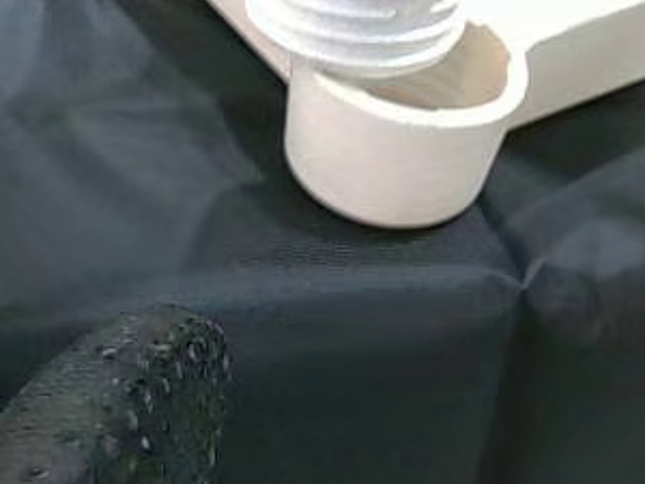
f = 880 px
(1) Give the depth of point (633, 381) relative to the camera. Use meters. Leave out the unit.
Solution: 0.209
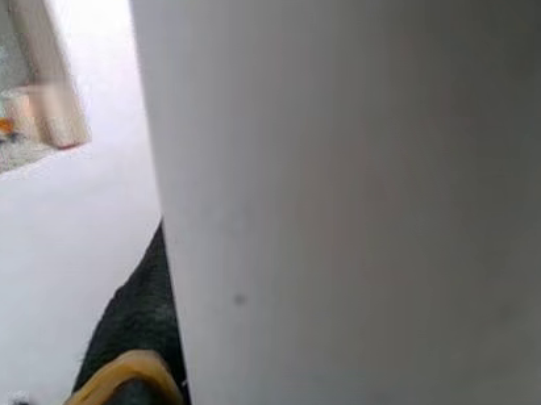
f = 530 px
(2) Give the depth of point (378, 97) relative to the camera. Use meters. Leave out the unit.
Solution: 0.046
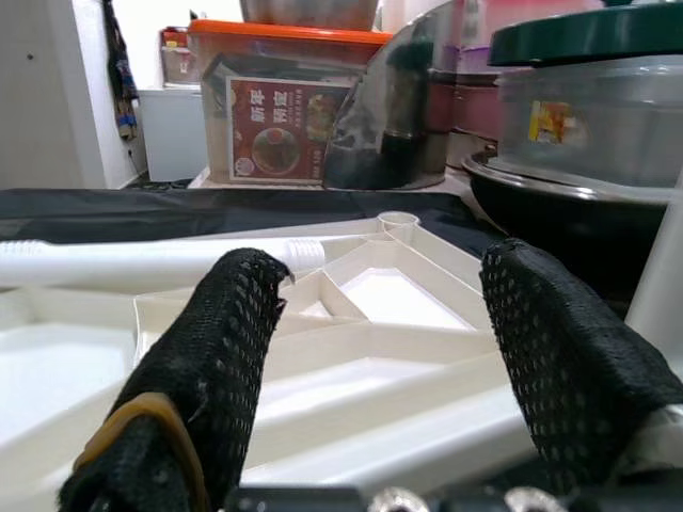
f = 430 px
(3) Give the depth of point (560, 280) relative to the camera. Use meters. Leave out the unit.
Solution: 0.075
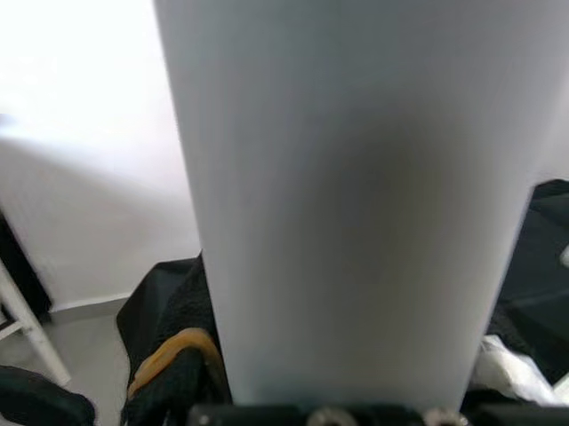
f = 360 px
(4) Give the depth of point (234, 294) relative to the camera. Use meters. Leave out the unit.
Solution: 0.063
